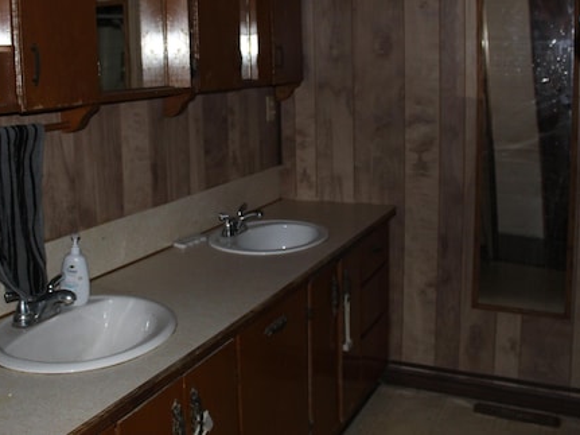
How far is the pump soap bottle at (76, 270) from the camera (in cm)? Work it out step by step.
Edge pixels: (75, 234), (75, 306)
True size ≈ 18.8 cm
Size in the image = 306 − 234 = 72 px
Focal length ≈ 760 px
Distance = focal length × true size ÷ size in the image = 760 × 18.8 ÷ 72 = 198.4 cm
